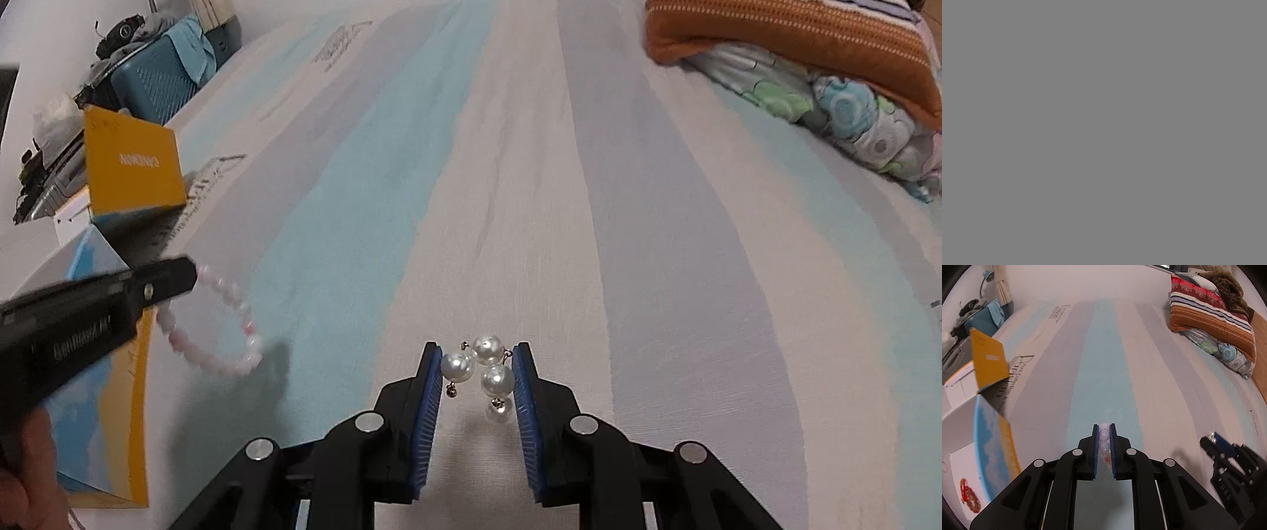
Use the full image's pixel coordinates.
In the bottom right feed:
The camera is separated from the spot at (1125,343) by 44.7 centimeters.
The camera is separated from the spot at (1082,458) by 7.2 centimeters.
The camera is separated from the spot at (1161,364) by 38.6 centimeters.
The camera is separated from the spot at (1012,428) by 22.3 centimeters.
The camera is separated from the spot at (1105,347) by 42.1 centimeters.
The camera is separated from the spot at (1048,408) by 26.0 centimeters.
